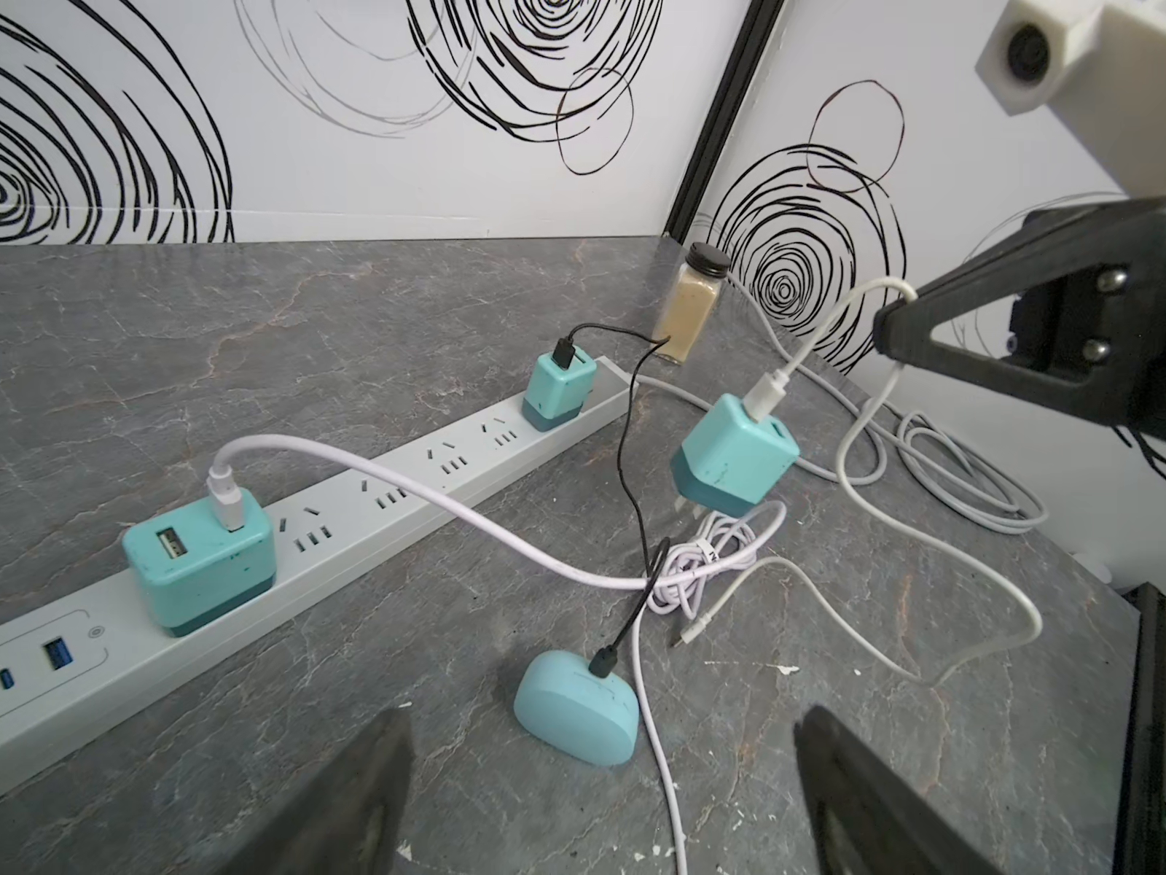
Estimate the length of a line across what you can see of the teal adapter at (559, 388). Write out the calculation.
Physical size: about 4.2 cm
Opposite edges: (531, 375), (586, 401)
Size in pixels = sqrt((586 - 531)^2 + (401 - 375)^2) = 61 px
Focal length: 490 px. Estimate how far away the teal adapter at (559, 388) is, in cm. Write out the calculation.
Distance = focal length * physical size / size in pixels = 490 * 4.2 / 61 = 33.7 cm
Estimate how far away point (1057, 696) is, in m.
0.368
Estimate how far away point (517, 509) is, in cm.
32.7
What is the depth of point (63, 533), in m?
0.234
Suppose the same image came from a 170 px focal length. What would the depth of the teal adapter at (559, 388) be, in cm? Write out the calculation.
Distance = focal length * physical size / size in pixels = 170 * 4.2 / 61 = 11.7 cm
